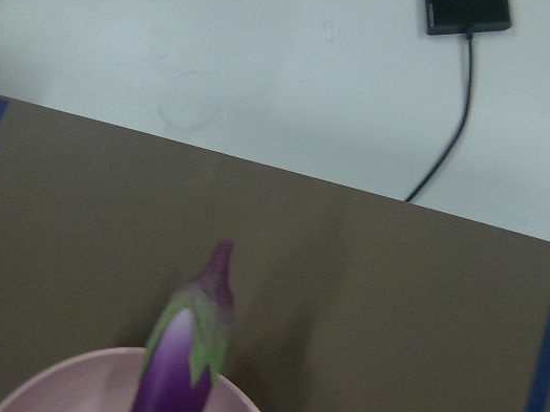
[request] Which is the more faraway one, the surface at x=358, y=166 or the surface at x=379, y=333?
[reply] The surface at x=358, y=166
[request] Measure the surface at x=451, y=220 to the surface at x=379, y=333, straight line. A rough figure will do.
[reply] 0.08 m
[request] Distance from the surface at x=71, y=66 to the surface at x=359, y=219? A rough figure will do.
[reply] 0.32 m
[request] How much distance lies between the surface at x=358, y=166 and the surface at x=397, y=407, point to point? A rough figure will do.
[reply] 0.19 m
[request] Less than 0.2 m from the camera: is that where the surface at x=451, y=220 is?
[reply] No
